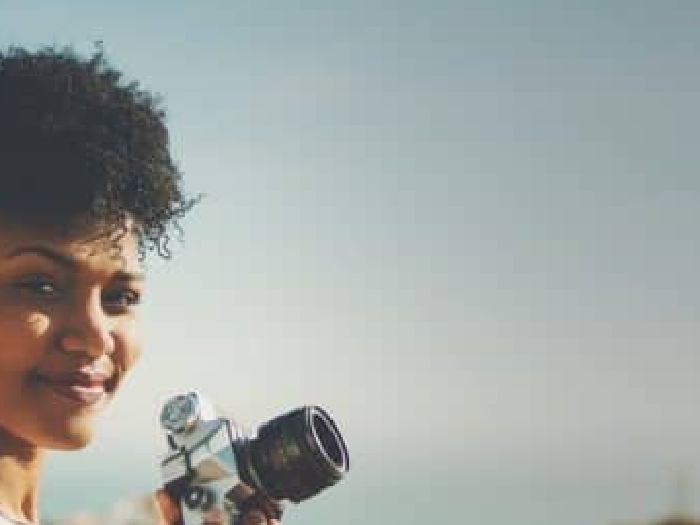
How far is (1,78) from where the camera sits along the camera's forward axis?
4.37ft

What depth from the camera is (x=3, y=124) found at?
1295 millimetres

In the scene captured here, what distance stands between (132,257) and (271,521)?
0.88ft

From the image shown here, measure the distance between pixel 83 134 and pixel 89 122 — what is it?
0.02m

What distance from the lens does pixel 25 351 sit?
1.24 m

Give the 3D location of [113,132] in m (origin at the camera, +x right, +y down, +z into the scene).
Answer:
(-0.21, -0.11, 1.35)

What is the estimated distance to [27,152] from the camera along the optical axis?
1.28 m

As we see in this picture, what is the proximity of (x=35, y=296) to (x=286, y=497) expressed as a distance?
0.87ft

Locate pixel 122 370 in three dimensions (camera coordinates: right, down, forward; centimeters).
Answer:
(-20, 9, 134)

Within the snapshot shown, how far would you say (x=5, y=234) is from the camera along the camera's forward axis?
124cm

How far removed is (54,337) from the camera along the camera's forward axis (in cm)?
126

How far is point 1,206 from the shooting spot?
1248mm

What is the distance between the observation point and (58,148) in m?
1.29

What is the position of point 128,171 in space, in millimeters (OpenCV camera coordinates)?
(-192, -79, 1332)

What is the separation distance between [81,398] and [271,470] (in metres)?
0.17

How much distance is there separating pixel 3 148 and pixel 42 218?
2.9 inches

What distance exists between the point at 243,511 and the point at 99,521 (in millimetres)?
12980

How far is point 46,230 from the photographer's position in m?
1.25
